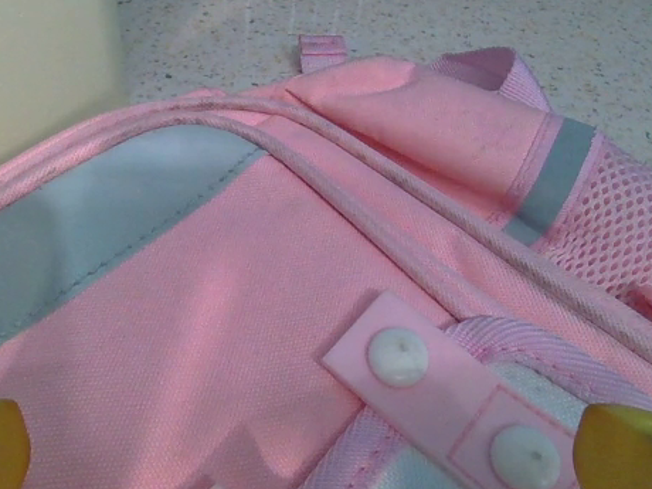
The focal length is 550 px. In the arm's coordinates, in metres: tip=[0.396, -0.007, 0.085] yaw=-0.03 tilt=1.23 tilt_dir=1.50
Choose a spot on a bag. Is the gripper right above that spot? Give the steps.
Bag: pixel (301, 323)
Where the gripper would land: (286, 485)
Error right in the picture ≈ 0.003 m
Error up in the picture ≈ 0.036 m
Picture right, in the arm's axes = (cos(yaw), sin(yaw)) = (cos(-0.03), sin(-0.03)) = (1.000, -0.030)
Picture up, in the arm's axes = (-sin(yaw), cos(yaw)) = (0.030, 1.000)
Move = error right × picture right + error up × picture up = 0.003 × (1.000, -0.030) + 0.036 × (0.030, 1.000) = (0.004, 0.036) m
Goal = tip + move = (0.396, -0.007) + (0.004, 0.036) = (0.400, 0.029) m
Distance to move = √(0.004² + 0.036²) = 0.036 m
Lined up (within 0.02 m)? 0.036 ≥ 0.02, so no
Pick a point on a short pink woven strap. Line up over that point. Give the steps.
Short pink woven strap: pixel (321, 51)
Where the gripper would land: (286, 485)
Error right in the picture ≈ 0.019 m
Error up in the picture ≈ 0.247 m
Picture right, in the arm's axes = (cos(yaw), sin(yaw)) = (cos(-0.03), sin(-0.03)) = (1.000, -0.030)
Picture up, in the arm's axes = (-sin(yaw), cos(yaw)) = (0.030, 1.000)
Move = error right × picture right + error up × picture up = 0.019 × (1.000, -0.030) + 0.247 × (0.030, 1.000) = (0.026, 0.246) m
Goal = tip + move = (0.396, -0.007) + (0.026, 0.246) = (0.422, 0.239) m
Distance to move = √(0.026² + 0.246²) = 0.247 m
Lined up already (within 0.02 m)? 0.247 ≥ 0.02, so no
